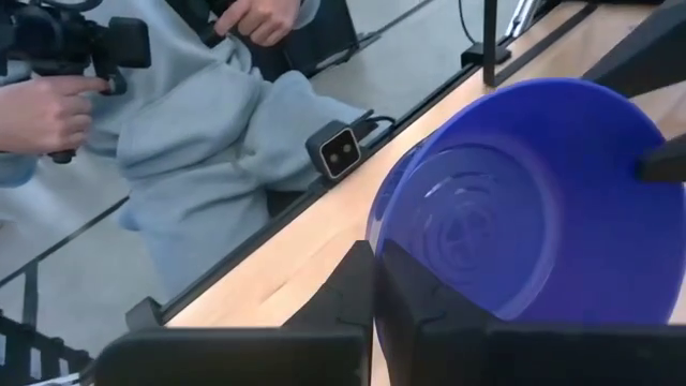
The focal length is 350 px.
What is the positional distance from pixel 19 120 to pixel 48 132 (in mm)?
29

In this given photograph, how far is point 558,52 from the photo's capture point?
425mm

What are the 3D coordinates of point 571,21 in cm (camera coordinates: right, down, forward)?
(30.7, -23.0, 45.8)

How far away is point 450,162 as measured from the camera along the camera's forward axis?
135mm

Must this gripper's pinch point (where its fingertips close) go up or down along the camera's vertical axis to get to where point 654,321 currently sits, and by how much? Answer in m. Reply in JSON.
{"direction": "down", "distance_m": 0.025}

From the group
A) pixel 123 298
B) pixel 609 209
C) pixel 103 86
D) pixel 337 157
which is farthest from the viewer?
pixel 123 298

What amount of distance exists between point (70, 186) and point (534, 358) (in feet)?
9.398

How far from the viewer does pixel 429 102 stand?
437 millimetres

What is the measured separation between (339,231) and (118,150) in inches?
18.50

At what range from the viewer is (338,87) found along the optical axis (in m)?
2.264

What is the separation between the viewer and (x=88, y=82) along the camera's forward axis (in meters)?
0.454

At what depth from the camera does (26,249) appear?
6.317 ft

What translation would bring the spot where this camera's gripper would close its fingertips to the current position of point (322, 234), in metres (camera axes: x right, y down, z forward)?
(-0.027, 0.019, 0.231)

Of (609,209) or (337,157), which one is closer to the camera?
(609,209)

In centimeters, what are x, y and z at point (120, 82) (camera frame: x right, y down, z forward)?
(-30.6, -15.9, 48.6)

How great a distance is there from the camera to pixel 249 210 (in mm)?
631

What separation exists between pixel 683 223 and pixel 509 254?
0.182ft

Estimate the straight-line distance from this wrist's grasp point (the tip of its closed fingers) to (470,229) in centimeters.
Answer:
5.4

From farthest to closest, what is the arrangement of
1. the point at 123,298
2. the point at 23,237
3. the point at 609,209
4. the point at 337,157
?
the point at 23,237 > the point at 123,298 > the point at 337,157 > the point at 609,209

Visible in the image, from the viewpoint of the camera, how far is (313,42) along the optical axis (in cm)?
238.3

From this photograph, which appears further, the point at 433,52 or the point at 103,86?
the point at 433,52

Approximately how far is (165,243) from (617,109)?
2.040 feet

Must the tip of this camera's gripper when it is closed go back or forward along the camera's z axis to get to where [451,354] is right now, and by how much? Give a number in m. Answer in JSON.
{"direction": "back", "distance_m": 0.059}

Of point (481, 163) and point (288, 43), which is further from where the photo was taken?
point (288, 43)

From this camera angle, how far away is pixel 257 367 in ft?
0.119

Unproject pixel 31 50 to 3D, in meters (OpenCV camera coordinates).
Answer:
(-0.347, -0.164, 0.392)

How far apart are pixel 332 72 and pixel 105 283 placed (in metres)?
1.831
